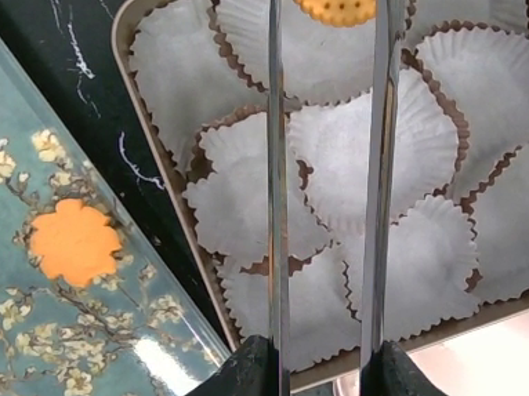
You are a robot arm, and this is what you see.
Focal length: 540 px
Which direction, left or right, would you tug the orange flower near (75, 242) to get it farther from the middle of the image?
left
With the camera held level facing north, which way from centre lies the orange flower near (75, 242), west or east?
west
